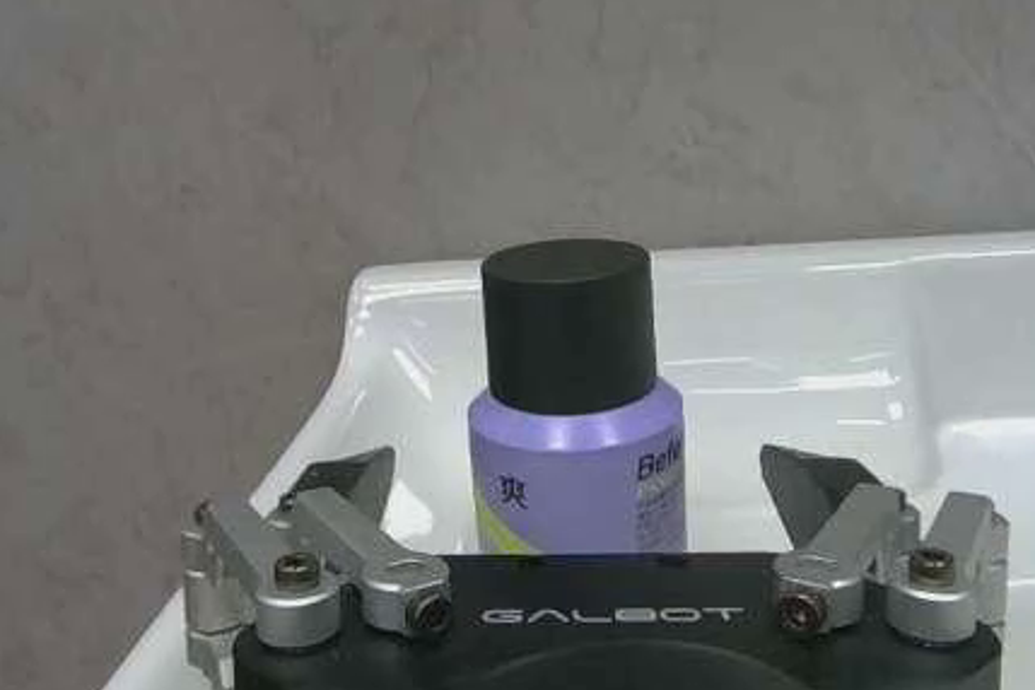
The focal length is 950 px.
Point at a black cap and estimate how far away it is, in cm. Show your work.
Pixel: (568, 302)
Edges: (485, 331), (651, 322)
Span in the image = sqrt((651 - 485)^2 + (331 - 322)^2) = 166 px
Real span ≈ 3.3 cm
Distance = focal length * real span / span in the image = 950 * 3.3 / 166 = 18.9 cm
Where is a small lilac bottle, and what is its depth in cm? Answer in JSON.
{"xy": [572, 423], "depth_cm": 18.2}
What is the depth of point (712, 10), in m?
0.365
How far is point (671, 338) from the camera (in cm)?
36.5
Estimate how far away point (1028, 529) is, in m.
0.304
